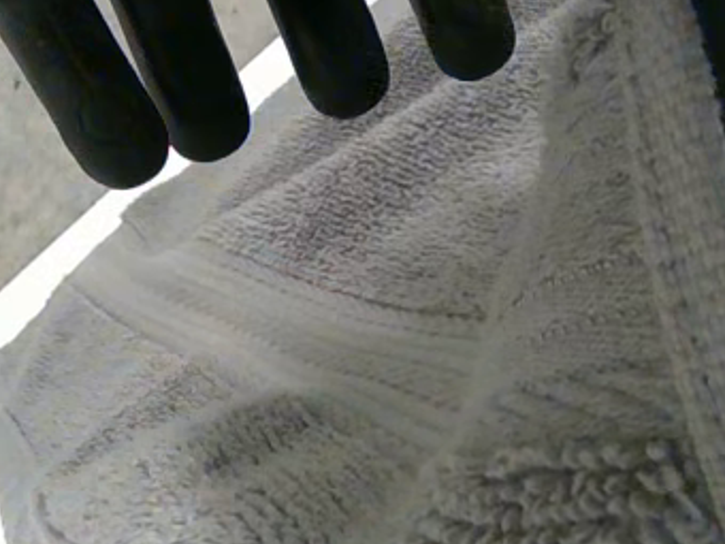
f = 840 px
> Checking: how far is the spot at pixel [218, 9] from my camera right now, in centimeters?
63.5 cm
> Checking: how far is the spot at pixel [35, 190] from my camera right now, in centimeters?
59.8 cm
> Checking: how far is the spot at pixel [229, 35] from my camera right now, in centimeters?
64.1 cm
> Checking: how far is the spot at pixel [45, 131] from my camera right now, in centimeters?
59.4 cm
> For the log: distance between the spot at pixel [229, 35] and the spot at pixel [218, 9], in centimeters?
2.1 cm
